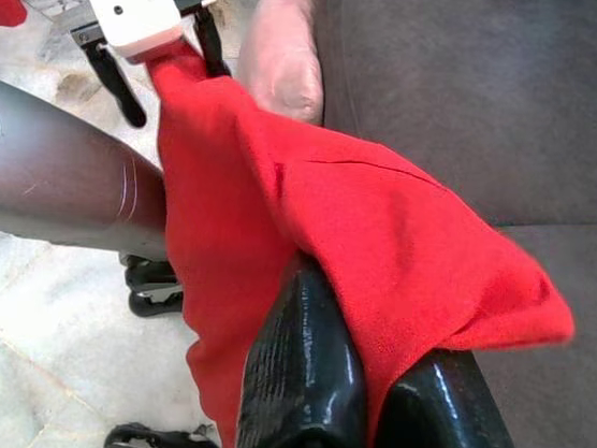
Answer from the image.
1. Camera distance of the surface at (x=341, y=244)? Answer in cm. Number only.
7.0
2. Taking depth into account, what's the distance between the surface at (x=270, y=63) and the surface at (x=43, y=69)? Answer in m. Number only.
0.641
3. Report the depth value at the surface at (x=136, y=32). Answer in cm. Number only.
25.2
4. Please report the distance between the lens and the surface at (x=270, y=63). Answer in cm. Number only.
74.9
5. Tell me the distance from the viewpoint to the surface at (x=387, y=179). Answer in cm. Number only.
8.8
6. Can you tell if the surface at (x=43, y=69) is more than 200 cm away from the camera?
no
